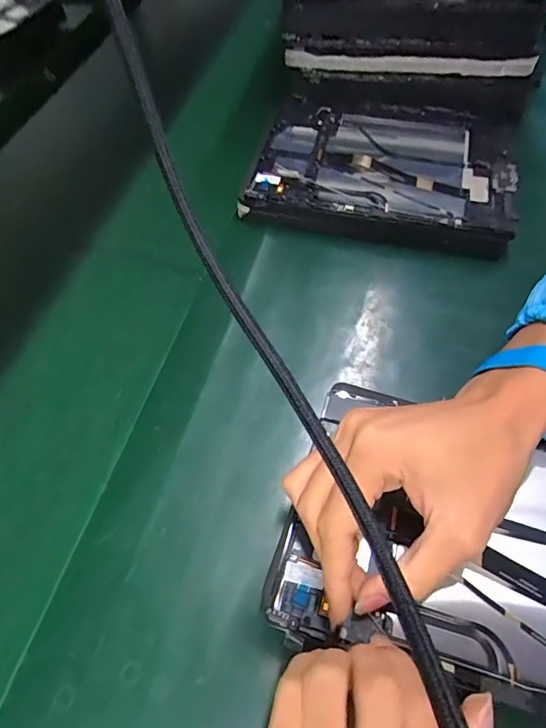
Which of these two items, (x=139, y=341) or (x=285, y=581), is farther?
(x=139, y=341)

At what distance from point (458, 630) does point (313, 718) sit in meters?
0.106

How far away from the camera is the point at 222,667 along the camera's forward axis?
0.839 ft

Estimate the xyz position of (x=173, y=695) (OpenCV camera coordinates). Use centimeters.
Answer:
(-5.5, 18.5, 24.8)

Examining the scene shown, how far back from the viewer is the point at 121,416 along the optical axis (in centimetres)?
34.4

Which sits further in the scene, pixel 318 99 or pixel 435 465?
pixel 318 99

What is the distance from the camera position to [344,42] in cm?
45.1

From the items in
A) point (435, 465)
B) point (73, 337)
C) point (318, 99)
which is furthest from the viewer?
point (318, 99)

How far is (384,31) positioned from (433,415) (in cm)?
42.5

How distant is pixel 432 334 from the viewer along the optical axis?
37.1cm

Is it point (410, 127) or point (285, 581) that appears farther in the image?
point (410, 127)

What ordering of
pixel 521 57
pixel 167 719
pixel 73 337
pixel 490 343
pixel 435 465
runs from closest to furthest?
pixel 435 465 < pixel 167 719 < pixel 490 343 < pixel 73 337 < pixel 521 57

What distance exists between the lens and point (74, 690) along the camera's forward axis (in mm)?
249

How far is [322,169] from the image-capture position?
0.440 metres

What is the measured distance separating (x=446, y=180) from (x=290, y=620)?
391 millimetres

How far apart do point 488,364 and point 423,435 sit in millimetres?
100

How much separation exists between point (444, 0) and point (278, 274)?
0.285 m

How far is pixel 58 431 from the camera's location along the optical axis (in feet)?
1.138

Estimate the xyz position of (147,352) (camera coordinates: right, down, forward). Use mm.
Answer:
(-100, -9, 365)

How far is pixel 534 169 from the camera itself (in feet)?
1.708

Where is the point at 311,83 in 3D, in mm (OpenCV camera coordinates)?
(40, -290, 482)

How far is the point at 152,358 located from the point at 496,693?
0.992 ft

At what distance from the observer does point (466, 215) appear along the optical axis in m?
0.398
